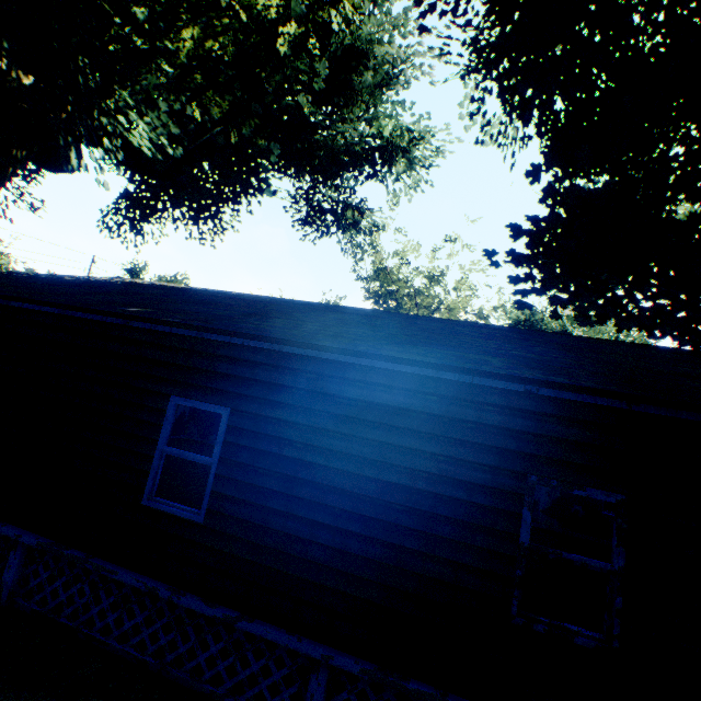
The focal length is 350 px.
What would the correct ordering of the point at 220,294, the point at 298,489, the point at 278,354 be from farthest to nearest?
the point at 220,294
the point at 278,354
the point at 298,489

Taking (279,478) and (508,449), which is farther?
(279,478)

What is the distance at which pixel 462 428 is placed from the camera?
14.3 feet

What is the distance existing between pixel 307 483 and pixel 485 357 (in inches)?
109

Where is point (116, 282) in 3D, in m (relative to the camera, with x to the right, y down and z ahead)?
(-6.73, -1.97, 10.09)

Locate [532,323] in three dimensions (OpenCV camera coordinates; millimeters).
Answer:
(34276, -5044, 65875)

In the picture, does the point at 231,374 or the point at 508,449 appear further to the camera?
the point at 231,374

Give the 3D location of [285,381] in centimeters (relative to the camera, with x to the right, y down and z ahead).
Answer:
(-93, 44, 498)

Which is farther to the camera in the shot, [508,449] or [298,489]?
[298,489]

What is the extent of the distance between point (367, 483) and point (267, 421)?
5.29 feet

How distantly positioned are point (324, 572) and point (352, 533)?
1.91 ft

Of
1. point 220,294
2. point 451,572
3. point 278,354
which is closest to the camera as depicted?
point 451,572

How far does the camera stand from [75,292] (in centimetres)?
584

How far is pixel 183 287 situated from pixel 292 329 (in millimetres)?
8288

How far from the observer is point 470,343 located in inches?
197

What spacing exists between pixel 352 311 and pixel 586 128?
7.50 m

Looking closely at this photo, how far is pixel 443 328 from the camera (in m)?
7.00

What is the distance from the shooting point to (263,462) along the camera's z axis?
482 cm

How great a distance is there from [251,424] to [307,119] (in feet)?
68.1

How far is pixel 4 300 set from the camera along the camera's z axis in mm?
4781

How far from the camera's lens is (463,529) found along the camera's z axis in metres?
4.13

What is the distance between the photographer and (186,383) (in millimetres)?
5320

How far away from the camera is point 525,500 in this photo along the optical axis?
4.04 meters
